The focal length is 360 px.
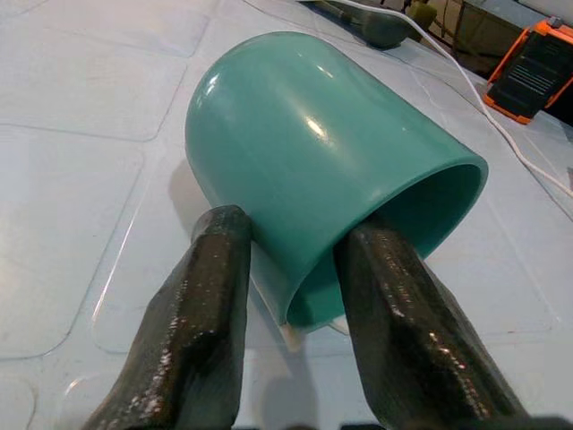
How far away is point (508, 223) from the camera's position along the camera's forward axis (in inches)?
9.47

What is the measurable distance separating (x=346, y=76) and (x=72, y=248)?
0.113m

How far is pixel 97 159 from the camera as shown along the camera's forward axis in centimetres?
16.4

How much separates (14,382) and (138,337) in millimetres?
64

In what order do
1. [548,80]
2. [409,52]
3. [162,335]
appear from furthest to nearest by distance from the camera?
[409,52] → [548,80] → [162,335]

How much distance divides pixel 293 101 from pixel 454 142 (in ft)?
0.152

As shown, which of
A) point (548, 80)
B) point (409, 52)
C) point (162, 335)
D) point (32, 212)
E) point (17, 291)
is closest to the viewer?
point (162, 335)

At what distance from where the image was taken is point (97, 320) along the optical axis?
0.115 m

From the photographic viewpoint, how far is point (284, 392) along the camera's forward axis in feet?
0.386

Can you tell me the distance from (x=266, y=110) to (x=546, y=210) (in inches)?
10.37

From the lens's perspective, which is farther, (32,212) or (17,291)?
(32,212)

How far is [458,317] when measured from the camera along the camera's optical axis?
62mm

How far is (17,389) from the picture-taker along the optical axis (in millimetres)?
97

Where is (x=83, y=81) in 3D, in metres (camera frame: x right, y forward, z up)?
(-0.115, 0.202, 0.075)

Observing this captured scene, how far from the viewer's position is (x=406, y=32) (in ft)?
1.393

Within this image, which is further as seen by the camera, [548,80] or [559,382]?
[548,80]

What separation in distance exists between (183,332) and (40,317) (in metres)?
0.081

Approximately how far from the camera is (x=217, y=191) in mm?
121

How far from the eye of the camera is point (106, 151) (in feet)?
0.554

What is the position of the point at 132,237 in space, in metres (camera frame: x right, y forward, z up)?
(-0.060, 0.140, -0.010)

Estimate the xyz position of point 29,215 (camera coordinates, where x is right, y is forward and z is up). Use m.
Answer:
(-0.097, 0.134, -0.001)

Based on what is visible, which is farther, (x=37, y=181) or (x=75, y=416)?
(x=37, y=181)

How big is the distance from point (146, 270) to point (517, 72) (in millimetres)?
414
